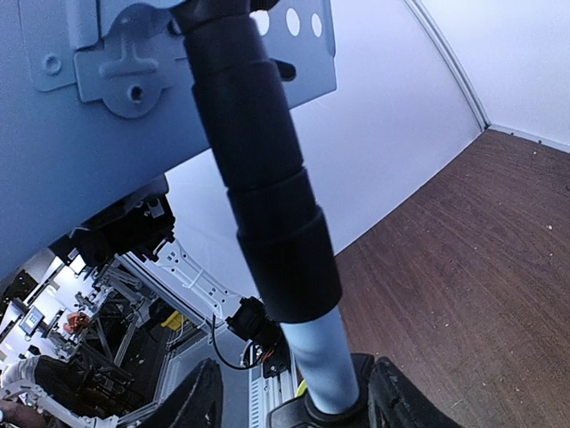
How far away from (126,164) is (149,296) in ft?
4.902

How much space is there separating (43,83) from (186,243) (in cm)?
75.2

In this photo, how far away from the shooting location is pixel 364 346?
19.21 inches

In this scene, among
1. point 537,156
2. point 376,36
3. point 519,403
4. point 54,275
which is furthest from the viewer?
point 54,275

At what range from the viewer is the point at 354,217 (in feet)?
2.596

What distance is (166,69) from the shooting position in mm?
97

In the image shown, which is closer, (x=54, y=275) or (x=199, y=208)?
(x=199, y=208)

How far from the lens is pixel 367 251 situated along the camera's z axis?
683 millimetres

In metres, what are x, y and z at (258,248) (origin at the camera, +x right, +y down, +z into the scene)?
(-0.007, 0.009, 0.072)

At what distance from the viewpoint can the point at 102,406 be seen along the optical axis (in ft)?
6.323

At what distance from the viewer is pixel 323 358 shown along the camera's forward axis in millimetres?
85

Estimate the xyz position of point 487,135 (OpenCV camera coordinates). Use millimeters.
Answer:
(512, -199, 649)

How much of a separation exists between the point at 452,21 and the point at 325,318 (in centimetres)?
74.4

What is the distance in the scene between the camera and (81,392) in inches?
72.15

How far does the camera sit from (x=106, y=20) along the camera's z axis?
0.068m

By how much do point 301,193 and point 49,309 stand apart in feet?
12.054

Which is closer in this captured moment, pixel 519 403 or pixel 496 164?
pixel 519 403
